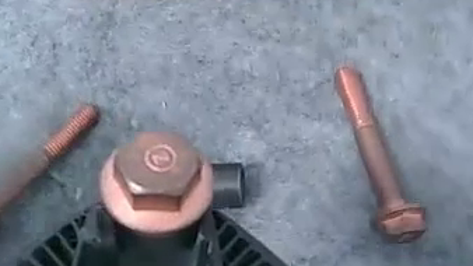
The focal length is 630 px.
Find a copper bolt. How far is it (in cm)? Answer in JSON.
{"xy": [400, 219], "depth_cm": 22.9}
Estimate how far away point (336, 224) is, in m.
0.25
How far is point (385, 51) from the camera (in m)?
0.27
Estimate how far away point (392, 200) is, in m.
0.23
